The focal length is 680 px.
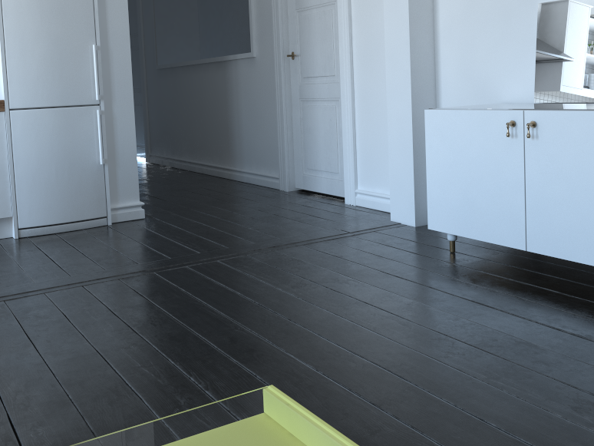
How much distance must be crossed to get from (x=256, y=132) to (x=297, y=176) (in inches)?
26.3

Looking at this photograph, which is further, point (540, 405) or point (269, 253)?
point (269, 253)

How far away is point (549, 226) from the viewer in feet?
9.52

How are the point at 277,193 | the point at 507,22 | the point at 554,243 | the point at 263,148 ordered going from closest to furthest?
the point at 554,243, the point at 507,22, the point at 277,193, the point at 263,148

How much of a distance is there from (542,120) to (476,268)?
0.77m

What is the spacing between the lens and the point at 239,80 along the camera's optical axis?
20.1 feet

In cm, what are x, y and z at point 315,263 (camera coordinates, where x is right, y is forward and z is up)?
(9, 341, -20)

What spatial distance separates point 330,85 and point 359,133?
1.75ft

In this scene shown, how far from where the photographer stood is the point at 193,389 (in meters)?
2.07

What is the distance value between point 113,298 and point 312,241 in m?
1.29

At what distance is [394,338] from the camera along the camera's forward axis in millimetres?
2421

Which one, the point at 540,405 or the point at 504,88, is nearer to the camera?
the point at 540,405

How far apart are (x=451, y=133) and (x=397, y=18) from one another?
1.06 metres

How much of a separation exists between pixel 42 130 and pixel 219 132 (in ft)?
8.62

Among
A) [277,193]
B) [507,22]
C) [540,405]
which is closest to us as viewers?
[540,405]

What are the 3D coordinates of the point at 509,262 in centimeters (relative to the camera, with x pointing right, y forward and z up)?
(101, 331, -18)

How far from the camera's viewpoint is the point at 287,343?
240cm

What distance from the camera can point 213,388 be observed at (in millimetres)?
2070

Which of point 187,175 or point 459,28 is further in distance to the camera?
point 187,175

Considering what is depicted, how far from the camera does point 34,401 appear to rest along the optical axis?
2.02m

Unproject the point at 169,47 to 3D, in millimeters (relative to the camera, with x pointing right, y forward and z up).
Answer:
(-1424, 7357, 1963)

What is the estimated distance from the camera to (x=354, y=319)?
2.61m

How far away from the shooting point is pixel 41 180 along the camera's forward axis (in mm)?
4234
